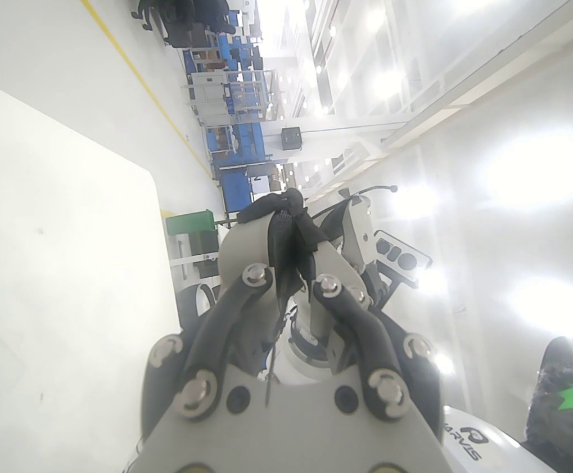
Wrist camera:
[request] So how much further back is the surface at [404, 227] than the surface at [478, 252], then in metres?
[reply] Around 1.43 m.
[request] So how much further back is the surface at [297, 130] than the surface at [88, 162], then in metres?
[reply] Around 4.29 m.
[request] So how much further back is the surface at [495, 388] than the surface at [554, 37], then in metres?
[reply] Around 1.77 m.
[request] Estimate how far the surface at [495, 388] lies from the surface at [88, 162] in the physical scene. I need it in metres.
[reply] Around 4.88 m.
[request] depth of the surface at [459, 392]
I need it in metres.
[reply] Around 4.00 m.
